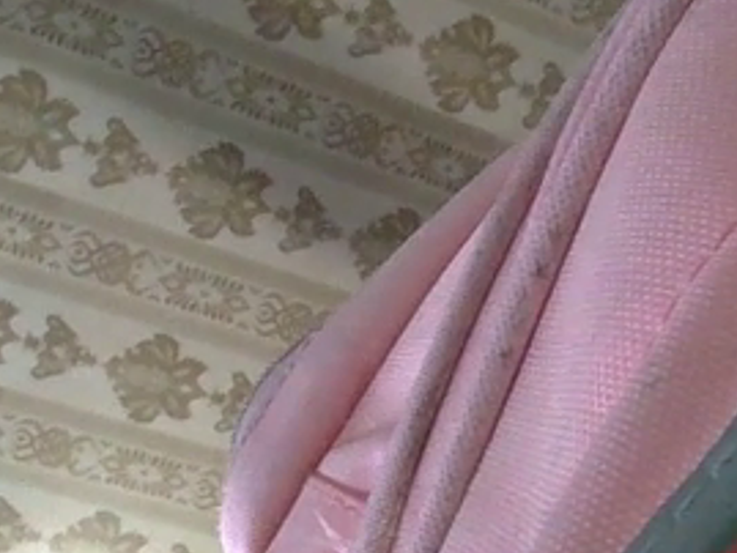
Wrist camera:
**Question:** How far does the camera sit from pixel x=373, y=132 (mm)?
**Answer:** Pixel x=373, y=132 sits about 766 mm away.

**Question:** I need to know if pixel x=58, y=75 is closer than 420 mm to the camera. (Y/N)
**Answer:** N

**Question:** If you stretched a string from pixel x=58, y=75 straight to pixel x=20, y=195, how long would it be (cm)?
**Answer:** Looks like 8.3 cm.

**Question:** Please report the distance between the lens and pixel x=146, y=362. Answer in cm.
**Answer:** That's 76.4 cm.

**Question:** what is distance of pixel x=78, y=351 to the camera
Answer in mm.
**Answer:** Somewhere near 753 mm.

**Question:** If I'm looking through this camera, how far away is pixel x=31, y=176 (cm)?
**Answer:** 72.6 cm.

